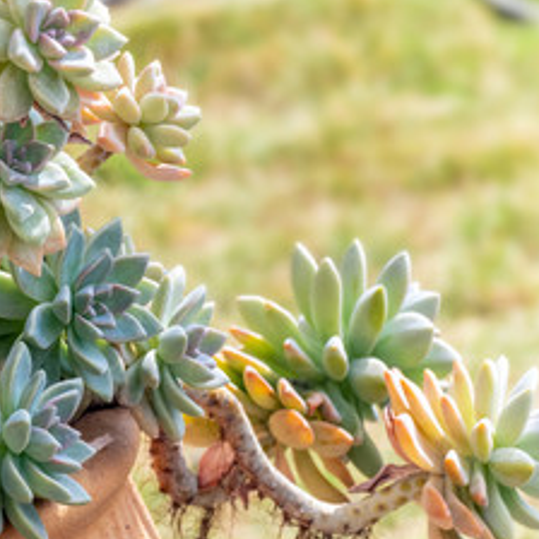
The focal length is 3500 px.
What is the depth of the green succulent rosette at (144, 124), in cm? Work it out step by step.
Edge pixels: (154, 59), (154, 180)
Real size ≈ 4.2 cm
Size in pixels = 180 - 59 = 121 px
Depth = focal length · real size / size in pixels = 3500 · 4.2 / 121 = 121.5 cm
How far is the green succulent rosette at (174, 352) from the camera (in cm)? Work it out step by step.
Edge pixels: (184, 269), (149, 431)
Real size ≈ 5.9 cm
Size in pixels = √((184 - 149)² + (431 - 269)²) = 166 px
Depth = focal length · real size / size in pixels = 3500 · 5.9 / 166 = 124.4 cm
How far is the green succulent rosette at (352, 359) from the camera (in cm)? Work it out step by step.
Edge pixels: (404, 252), (272, 441)
Real size ≈ 8.5 cm
Size in pixels = √((404 - 272)² + (441 - 252)²) = 231 px
Depth = focal length · real size / size in pixels = 3500 · 8.5 / 231 = 128.8 cm
